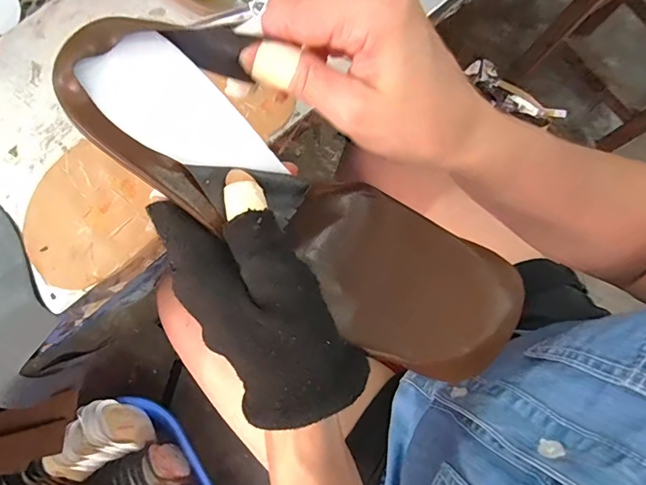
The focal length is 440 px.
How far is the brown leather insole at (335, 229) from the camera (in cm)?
21.6
